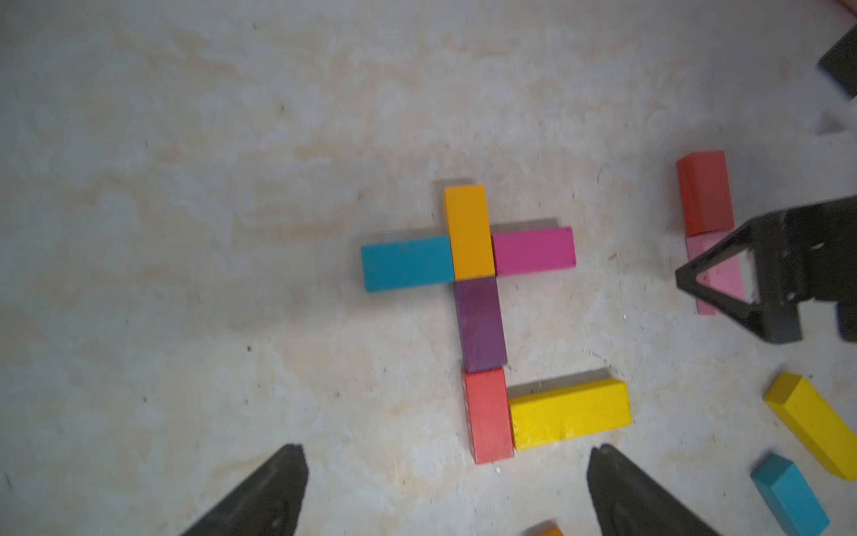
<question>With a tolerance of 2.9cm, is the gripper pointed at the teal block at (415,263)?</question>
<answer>yes</answer>
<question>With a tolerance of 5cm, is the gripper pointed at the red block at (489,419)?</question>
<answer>no</answer>
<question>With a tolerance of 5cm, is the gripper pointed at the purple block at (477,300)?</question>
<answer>yes</answer>
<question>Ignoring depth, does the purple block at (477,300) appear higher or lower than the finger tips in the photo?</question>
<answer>higher</answer>
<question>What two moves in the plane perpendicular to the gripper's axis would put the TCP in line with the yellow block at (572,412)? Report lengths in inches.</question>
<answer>3.7in to the right / 3.3in down</answer>
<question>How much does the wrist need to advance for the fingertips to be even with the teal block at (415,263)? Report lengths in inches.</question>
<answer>4.8in</answer>
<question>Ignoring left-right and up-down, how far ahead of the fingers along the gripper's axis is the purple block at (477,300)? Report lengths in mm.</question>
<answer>116mm</answer>
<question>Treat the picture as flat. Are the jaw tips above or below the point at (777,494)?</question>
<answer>above</answer>
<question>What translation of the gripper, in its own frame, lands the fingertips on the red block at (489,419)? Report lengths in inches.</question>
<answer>1.4in to the right / 3.2in down / 3.1in forward</answer>
